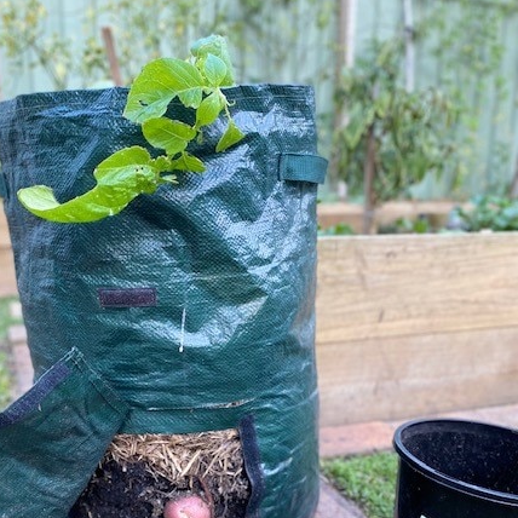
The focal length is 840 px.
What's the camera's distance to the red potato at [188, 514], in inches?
Approximately 38.9 inches.

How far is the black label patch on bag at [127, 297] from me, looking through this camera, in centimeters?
Roughly 93.9 centimeters.

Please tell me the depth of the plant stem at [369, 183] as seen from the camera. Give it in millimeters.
It's about 1994 millimeters away.

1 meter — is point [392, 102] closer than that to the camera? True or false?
False

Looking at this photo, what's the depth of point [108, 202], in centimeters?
Somewhere near 86.1 centimeters.

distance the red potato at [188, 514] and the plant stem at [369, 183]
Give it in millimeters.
Close to 1237 millimeters.

